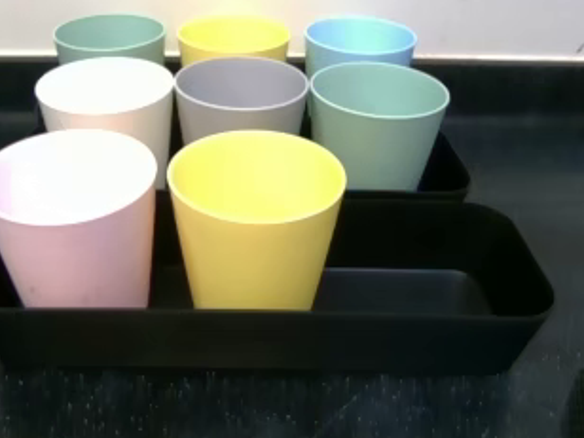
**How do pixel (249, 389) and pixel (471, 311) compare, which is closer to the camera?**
pixel (249, 389)

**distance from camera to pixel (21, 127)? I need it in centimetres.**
45.7 centimetres

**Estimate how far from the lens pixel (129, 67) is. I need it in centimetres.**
34.3 centimetres

